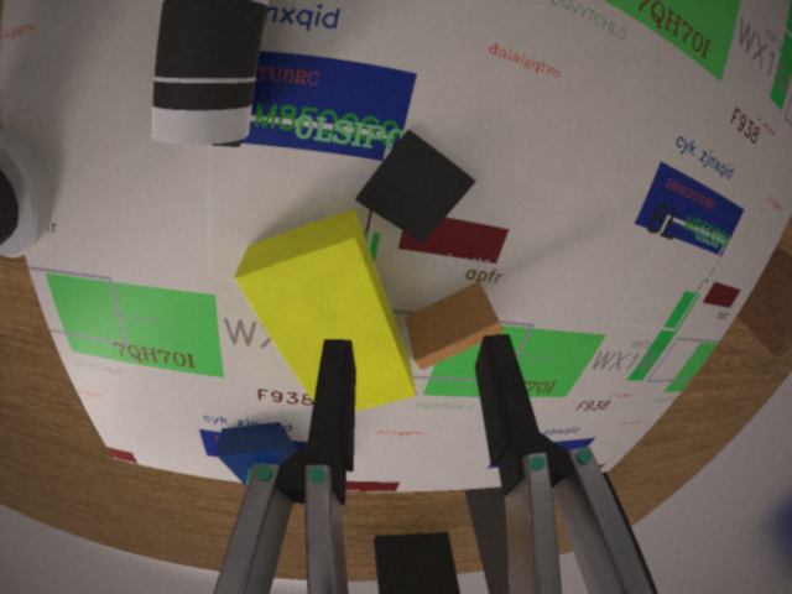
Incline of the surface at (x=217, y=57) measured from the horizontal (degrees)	31
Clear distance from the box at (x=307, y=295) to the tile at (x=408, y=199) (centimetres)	0.5
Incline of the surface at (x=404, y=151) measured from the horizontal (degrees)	1
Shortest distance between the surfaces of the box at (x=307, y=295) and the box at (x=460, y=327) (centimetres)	0.7
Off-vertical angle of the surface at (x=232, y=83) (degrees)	39
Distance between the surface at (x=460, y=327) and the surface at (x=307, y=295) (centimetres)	9.4
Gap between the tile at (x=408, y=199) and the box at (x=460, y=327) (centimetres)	4.6
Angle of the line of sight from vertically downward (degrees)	36
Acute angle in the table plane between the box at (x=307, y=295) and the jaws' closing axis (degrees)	75
